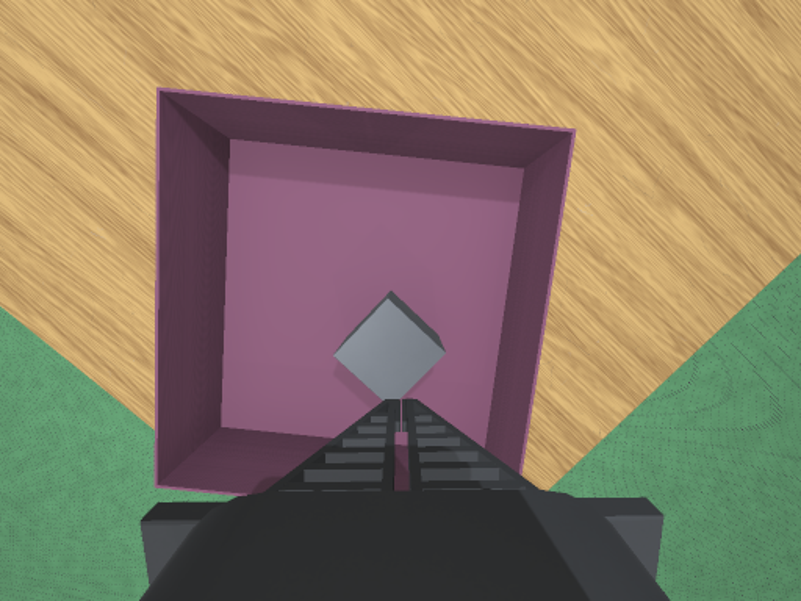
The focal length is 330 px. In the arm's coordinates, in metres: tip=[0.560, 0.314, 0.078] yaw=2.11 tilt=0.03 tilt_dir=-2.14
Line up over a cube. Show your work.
Cube: at (390, 348)
Spot straight below the gripper: (402, 348)
Offset right in the picture ≈ -0.009 m
Offset up in the picture ≈ 0.000 m
Picture right, in the arm's axes = (cos(yaw), sin(yaw)) = (cos(2.11), sin(2.11)) = (-0.513, 0.858)
Picture up, in the arm's axes = (-sin(yaw), cos(yaw)) = (-0.858, -0.513)
Move = offset right × picture right + offset up × picture up = -0.009 × (-0.513, 0.858) + 0.000 × (-0.858, -0.513) = (0.005, -0.008) m
New position = tip + move = (0.560, 0.314) + (0.005, -0.008) = (0.565, 0.306) m
Length of the move = √(0.005² + (-0.008)²) = 0.009 m
Lined up to begin with (within 0.02 m)? 0.009 < 0.02, so yes
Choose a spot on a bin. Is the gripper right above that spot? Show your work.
Bin: at (319, 255)
Spot straight below the gripper: (402, 348)
Offset right in the picture ≈ -0.070 m
Offset up in the picture ≈ 0.064 m
Picture right, in the arm's axes = (cos(yaw), sin(yaw)) = (cos(2.11), sin(2.11)) = (-0.513, 0.858)
Picture up, in the arm's axes = (-sin(yaw), cos(yaw)) = (-0.858, -0.513)
Move = offset right × picture right + offset up × picture up = -0.070 × (-0.513, 0.858) + 0.064 × (-0.858, -0.513) = (-0.019, -0.093) m
New position = tip + move = (0.560, 0.314) + (-0.019, -0.093) = (0.541, 0.221) m
Length of the move = √((-0.019)² + (-0.093)²) = 0.095 m
Lined up (within 0.02 m)? 0.095 ≥ 0.02, so no
